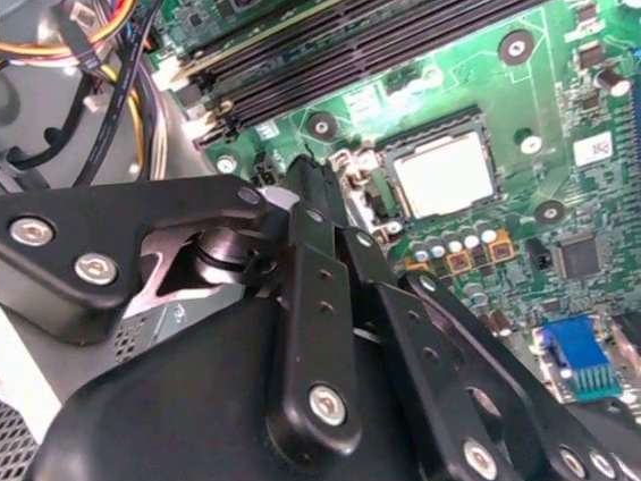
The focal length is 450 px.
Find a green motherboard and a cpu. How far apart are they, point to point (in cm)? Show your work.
Green motherboard: pixel (505, 93), depth ≈ 16.9 cm
Cpu: pixel (443, 175), depth ≈ 18.2 cm
Offset across the image ≈ 3.6 cm
Depth offset = 18.2 − 16.9 = 1.3 cm
Distance = √(offset across the image² + depth offset²) = √(3.6² + 1.3²) = 3.8 cm
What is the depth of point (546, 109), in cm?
17.1
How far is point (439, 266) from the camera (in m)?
0.213
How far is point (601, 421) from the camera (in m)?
0.173
